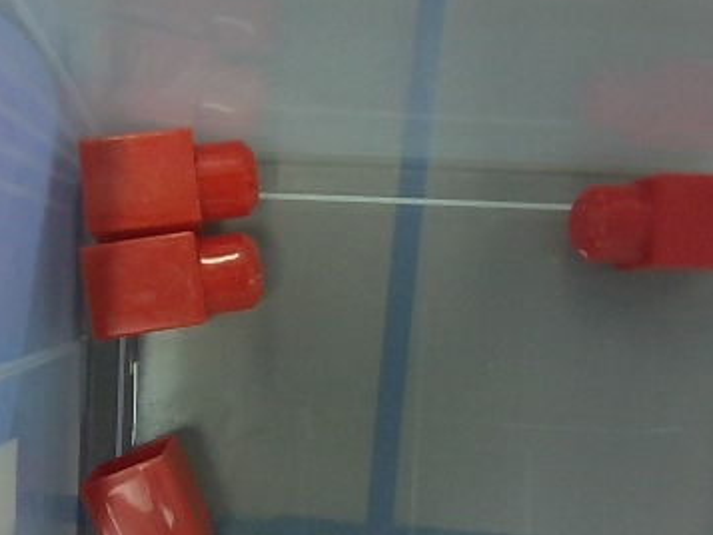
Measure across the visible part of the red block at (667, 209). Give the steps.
True size ≈ 3.0 cm
Edge pixels: (667, 176), (667, 268)
Apparent size = 268 - 176 = 92 px
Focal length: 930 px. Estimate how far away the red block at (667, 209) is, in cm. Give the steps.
Distance = focal length · true size / apparent size = 930 · 3.0 / 92 = 30.3 cm
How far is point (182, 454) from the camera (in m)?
0.32
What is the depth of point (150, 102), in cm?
27.2
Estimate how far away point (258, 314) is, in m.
0.33
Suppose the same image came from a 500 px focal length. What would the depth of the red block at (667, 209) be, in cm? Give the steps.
Distance = focal length · true size / apparent size = 500 · 3.0 / 92 = 16.3 cm
